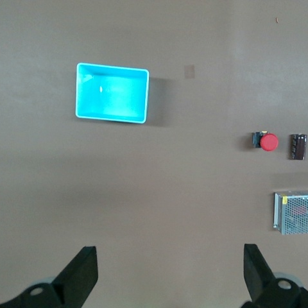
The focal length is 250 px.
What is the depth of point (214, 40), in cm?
56.4
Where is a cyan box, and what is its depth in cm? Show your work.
Position in the image: (111, 92)
Edges: (76, 90), (148, 96)
Size in the image = √((148 - 76)² + (96 - 90)²) = 72 px
Real size ≈ 15.1 cm
Distance from the camera = focal length × real size / size in the image = 250 × 15.1 / 72 = 52.4 cm
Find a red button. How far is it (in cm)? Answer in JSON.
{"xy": [266, 141], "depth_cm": 52.9}
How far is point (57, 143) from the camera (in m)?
0.585
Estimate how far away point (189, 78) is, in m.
0.575
